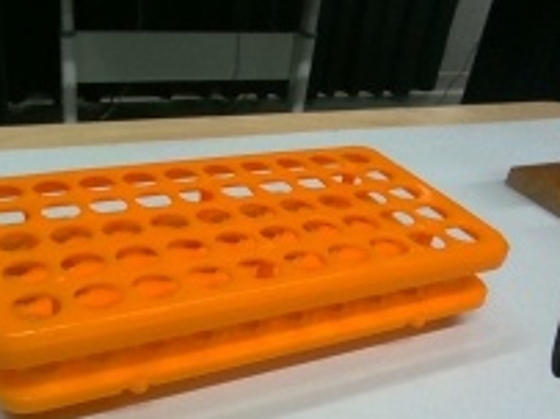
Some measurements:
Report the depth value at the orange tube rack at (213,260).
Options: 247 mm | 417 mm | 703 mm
247 mm

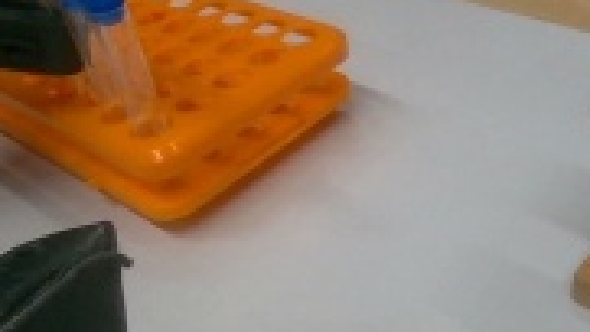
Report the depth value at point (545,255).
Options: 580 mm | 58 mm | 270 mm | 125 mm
270 mm

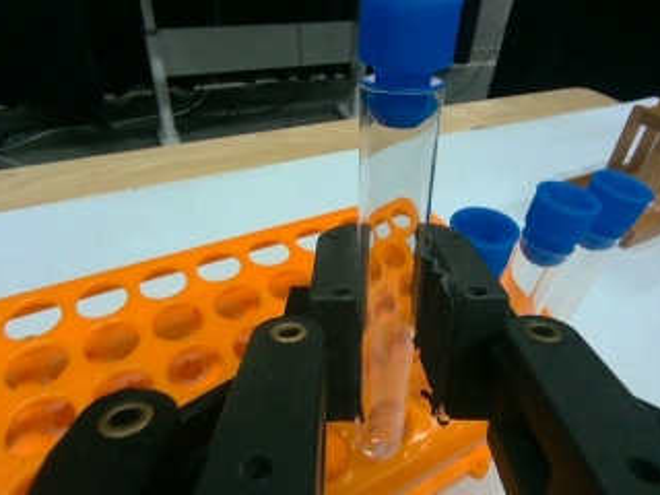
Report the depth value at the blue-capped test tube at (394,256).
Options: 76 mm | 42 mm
76 mm

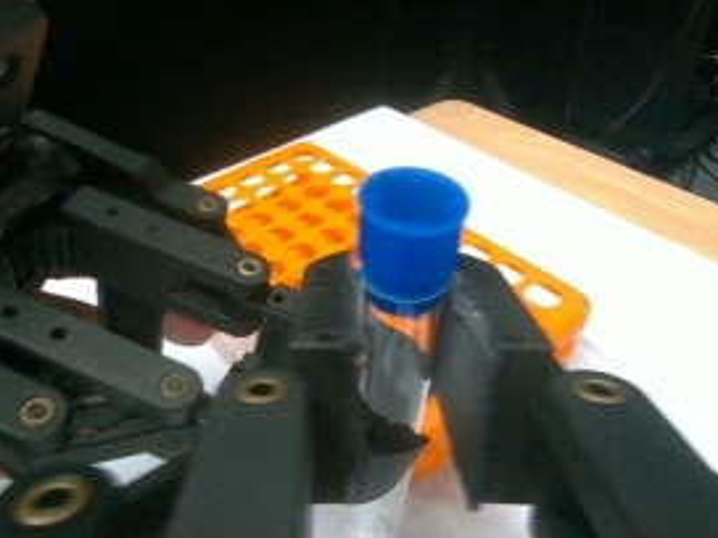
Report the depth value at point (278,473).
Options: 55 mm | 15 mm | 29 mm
55 mm

